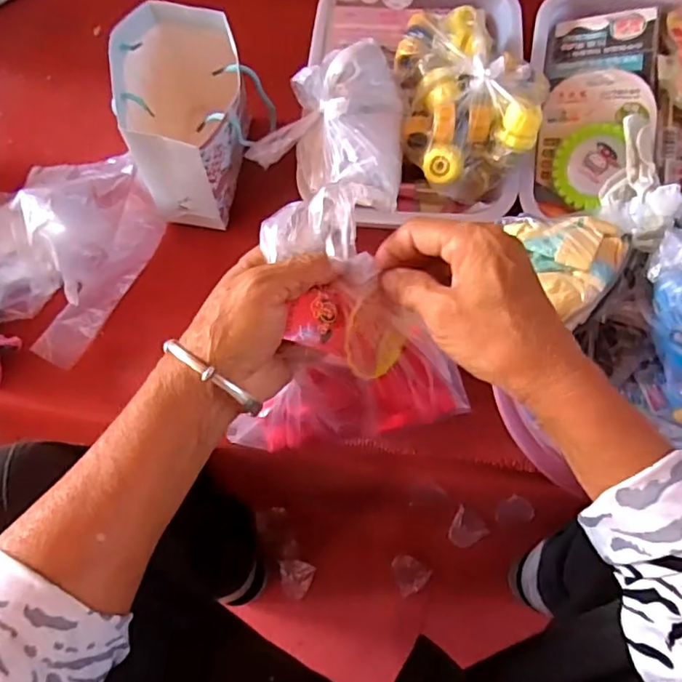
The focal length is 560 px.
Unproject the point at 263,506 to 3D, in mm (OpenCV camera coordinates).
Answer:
(-100, 213, 719)

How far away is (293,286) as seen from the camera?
293 millimetres

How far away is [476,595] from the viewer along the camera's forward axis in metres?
0.68

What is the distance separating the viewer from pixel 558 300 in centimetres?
42.1

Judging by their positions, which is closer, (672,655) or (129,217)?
(672,655)

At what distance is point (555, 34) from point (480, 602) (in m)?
0.66

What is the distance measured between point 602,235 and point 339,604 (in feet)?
1.72

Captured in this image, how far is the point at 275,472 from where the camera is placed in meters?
0.72

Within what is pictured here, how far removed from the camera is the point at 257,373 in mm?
303

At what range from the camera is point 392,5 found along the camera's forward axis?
1.949 feet

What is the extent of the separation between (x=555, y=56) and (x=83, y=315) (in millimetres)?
574

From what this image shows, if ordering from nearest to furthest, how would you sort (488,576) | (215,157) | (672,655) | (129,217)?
(672,655)
(215,157)
(129,217)
(488,576)

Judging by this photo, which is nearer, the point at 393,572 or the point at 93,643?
the point at 93,643

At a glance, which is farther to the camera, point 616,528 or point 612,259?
point 612,259

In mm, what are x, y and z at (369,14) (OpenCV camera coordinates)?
(30, -341, 583)

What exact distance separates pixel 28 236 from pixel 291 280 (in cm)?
39.2

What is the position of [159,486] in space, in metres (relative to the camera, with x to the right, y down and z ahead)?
(-0.092, 0.074, 0.285)

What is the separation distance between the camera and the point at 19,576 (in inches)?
9.72

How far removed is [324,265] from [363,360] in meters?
0.06

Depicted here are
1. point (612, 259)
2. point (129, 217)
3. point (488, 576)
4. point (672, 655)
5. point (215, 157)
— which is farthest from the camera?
point (488, 576)

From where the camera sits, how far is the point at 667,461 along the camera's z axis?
0.25m

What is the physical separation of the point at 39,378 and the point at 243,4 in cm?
54.4

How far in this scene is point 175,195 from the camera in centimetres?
56.0
